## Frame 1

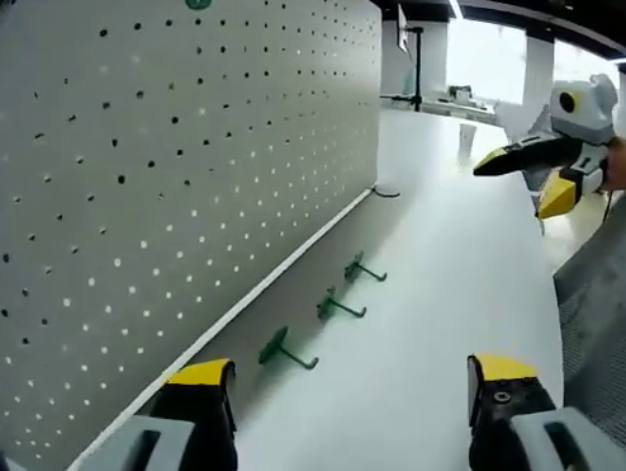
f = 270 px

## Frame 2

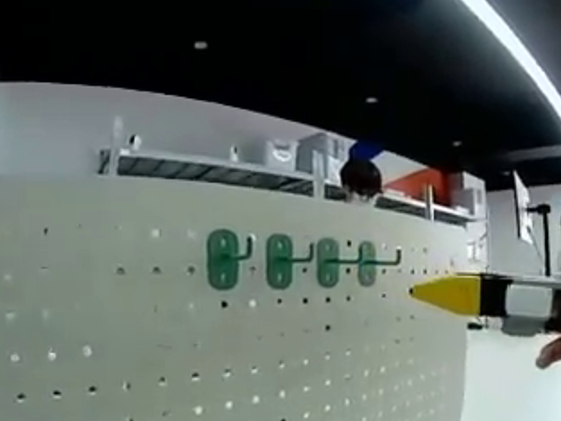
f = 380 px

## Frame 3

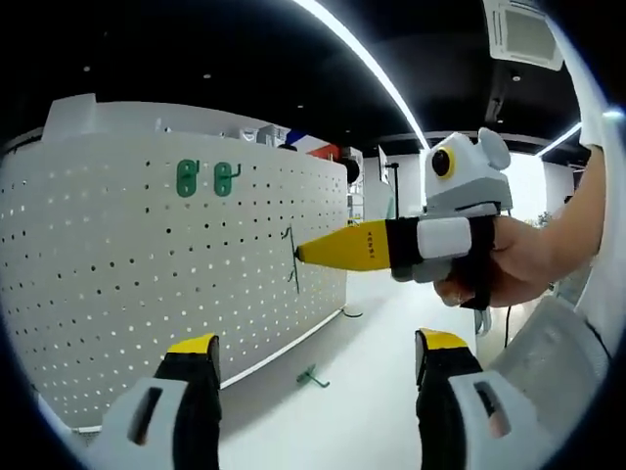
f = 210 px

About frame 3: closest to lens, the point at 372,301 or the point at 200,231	point at 200,231
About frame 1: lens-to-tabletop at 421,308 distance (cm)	26.5
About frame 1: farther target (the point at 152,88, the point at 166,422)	point at 152,88
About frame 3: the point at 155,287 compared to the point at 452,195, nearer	point at 452,195
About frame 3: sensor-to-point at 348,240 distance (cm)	10.6
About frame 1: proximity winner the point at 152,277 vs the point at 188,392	point at 188,392
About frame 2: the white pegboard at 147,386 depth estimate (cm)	23.1
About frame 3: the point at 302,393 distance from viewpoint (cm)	25.8
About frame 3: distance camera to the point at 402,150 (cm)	493.8
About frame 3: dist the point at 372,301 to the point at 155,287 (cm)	54.5
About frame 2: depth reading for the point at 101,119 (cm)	258.0
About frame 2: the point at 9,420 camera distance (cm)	17.1
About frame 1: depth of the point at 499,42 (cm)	316.7
